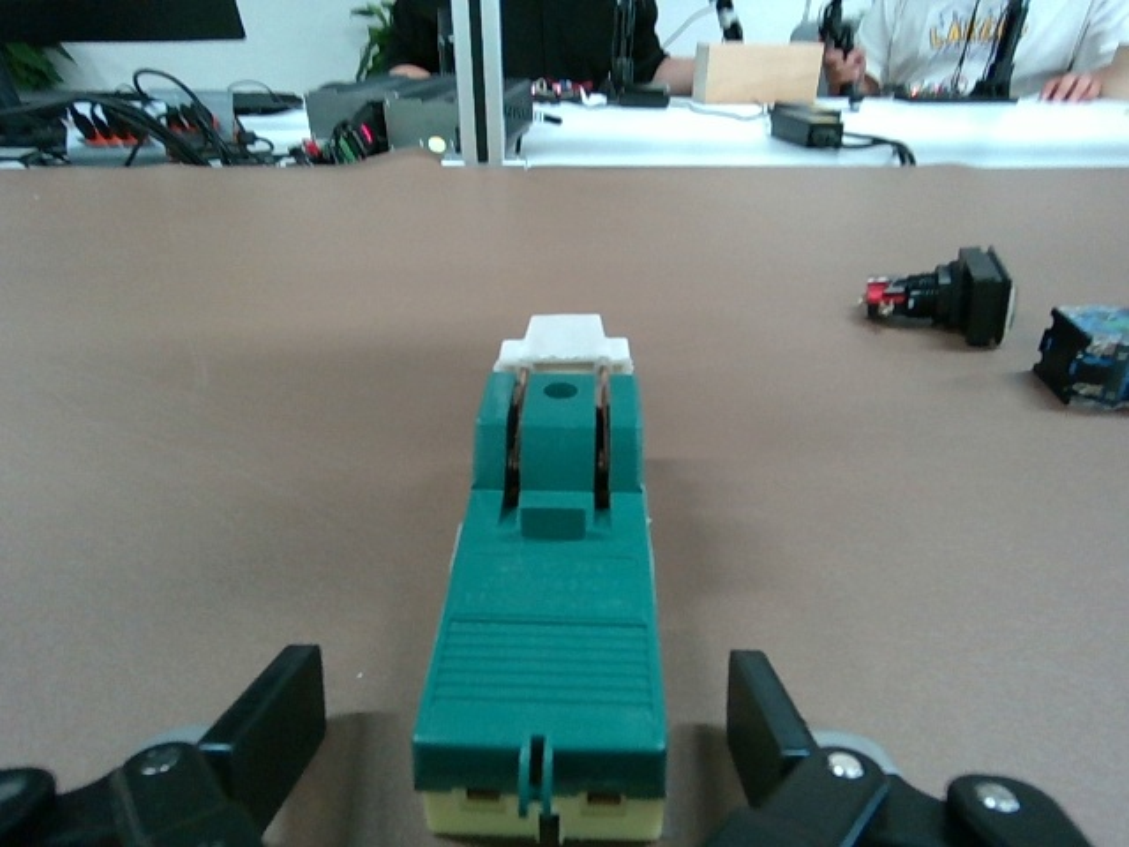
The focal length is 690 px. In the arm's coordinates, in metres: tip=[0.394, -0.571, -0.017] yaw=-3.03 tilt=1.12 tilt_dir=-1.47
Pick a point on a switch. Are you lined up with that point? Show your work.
Switch: pixel (547, 636)
Spot straight below the gripper: (527, 689)
Gap right in the image ≈ 0.005 m
Gap up in the image ≈ -0.015 m (measured parallel to the ground, though from here the point appears above the landing spot)
Image right, in the arm's axes = (cos(yaw), sin(yaw)) = (cos(-3.03), sin(-3.03)) = (-0.994, -0.111)
Image up, in the arm's axes = (-sin(yaw), cos(yaw)) = (0.111, -0.994)
Move = gap right × image right + gap up × image up = 0.005 × (-0.994, -0.111) + (-0.015) × (0.111, -0.994) = (-0.007, 0.014) m
Goal = tip + move = (0.394, -0.571) + (-0.007, 0.014) = (0.387, -0.557) m
Length of the move = √((-0.007)² + 0.014²) = 0.016 m
Lined up (within 0.02 m)? 0.016 < 0.02, so yes
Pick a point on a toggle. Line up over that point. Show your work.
Toggle: pixel (565, 339)
Spot straight below the gripper: (527, 689)
Gap right in the image ≈ 0.009 m
Gap up in the image ≈ 0.080 m
Image right, in the arm's axes = (cos(yaw), sin(yaw)) = (cos(-3.03), sin(-3.03)) = (-0.994, -0.111)
Image up, in the arm's axes = (-sin(yaw), cos(yaw)) = (0.111, -0.994)
Move = gap right × image right + gap up × image up = 0.009 × (-0.994, -0.111) + 0.080 × (0.111, -0.994) = (0.000, -0.081) m
Goal = tip + move = (0.394, -0.571) + (0.000, -0.081) = (0.394, -0.652) m
Length of the move = √(0.000² + (-0.081)²) = 0.081 m
Lined up already (within 0.02 m)? 0.081 ≥ 0.02, so no
